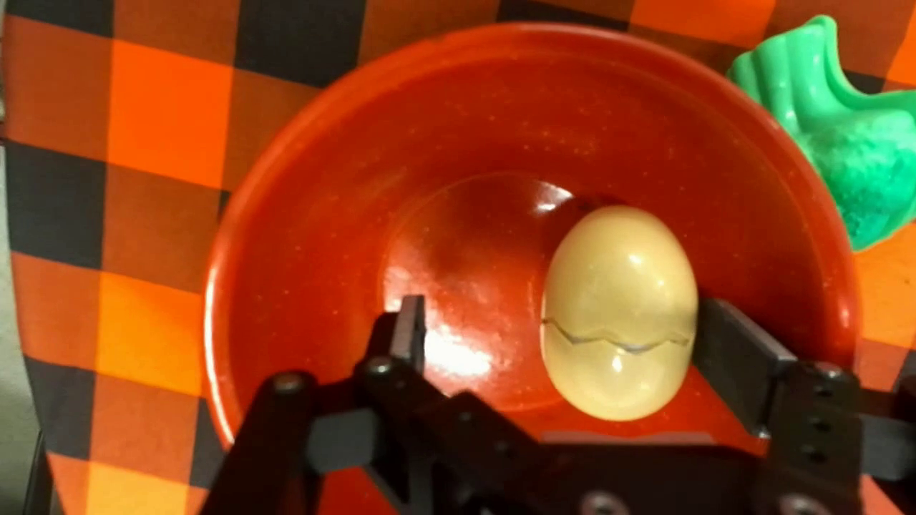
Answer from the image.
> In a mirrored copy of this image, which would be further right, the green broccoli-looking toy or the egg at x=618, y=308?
the egg
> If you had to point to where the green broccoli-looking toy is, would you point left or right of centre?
right
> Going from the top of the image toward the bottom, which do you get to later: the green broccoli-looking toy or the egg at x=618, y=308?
the egg
